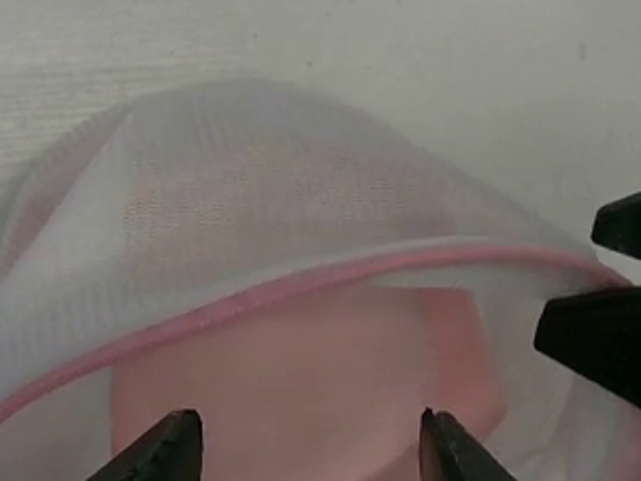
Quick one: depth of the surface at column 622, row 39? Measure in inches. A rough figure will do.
15 in.
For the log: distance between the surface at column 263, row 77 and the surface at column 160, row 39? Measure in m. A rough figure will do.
~0.04 m
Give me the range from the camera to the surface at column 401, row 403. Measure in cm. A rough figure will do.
Roughly 29 cm.
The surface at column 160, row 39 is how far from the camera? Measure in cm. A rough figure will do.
It's roughly 27 cm from the lens.
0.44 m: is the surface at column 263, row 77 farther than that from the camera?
No
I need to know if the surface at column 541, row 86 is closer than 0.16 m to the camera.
No
